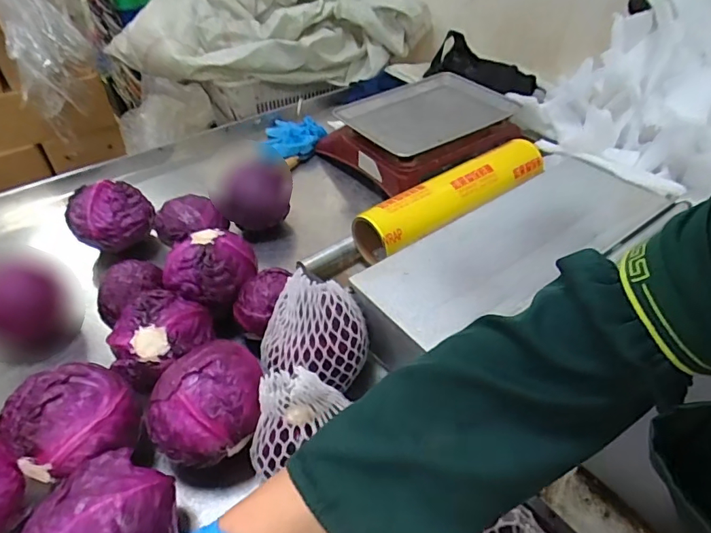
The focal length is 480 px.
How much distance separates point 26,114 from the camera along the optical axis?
4.848 feet

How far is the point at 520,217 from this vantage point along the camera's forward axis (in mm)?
705

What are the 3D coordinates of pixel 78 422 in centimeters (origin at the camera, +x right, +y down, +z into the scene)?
(-28.1, 15.8, 49.2)

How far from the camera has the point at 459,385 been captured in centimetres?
32.5

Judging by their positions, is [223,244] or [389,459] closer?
[389,459]

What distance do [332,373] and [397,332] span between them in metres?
0.09

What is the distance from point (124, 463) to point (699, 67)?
3.489 ft

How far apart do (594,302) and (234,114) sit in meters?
1.42

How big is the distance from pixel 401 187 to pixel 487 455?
0.66m

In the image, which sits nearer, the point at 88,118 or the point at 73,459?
the point at 73,459

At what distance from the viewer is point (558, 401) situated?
0.30 m

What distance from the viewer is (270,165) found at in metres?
1.09

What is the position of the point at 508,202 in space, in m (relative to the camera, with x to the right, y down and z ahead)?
(0.231, -0.096, 0.731)

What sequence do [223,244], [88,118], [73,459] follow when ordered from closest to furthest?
1. [73,459]
2. [223,244]
3. [88,118]

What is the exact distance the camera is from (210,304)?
2.193 feet

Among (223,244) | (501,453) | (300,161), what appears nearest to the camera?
(501,453)

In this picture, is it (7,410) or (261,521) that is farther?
(7,410)

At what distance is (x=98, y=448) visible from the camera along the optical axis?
0.49 metres

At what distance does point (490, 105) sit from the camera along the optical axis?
3.731ft

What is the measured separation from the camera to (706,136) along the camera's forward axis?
32.44 inches

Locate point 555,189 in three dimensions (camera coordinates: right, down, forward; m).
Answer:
(0.323, -0.125, 0.784)

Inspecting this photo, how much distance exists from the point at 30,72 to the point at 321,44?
84.2cm

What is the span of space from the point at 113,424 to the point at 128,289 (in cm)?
20.1
